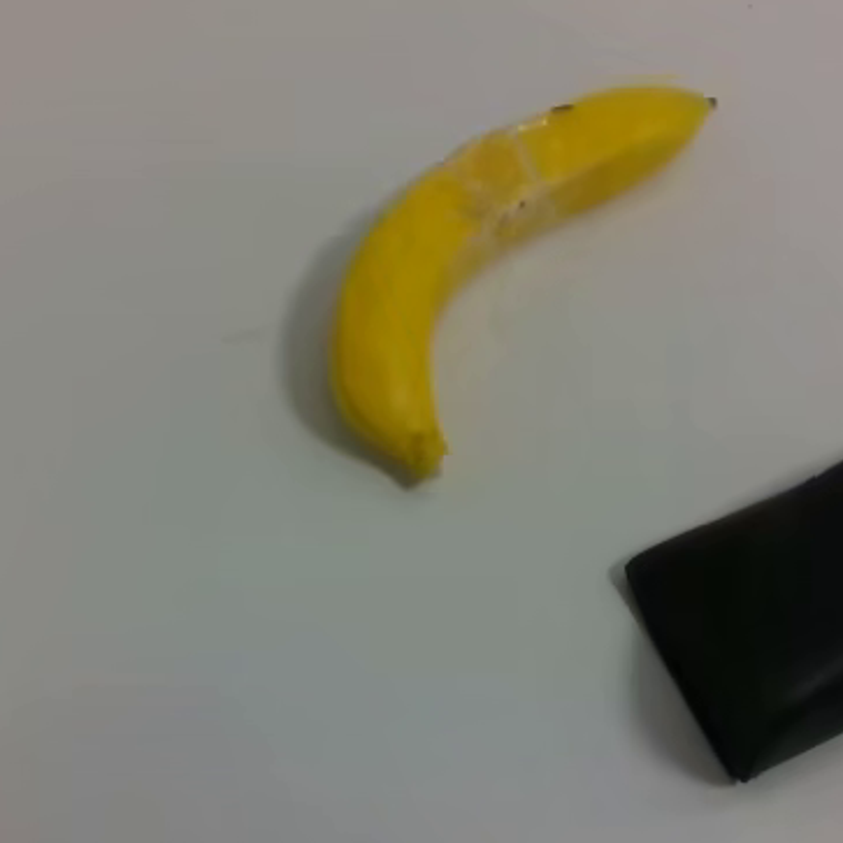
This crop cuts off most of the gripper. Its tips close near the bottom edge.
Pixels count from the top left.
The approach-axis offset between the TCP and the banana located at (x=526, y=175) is 356 mm.
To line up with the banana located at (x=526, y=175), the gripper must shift right.
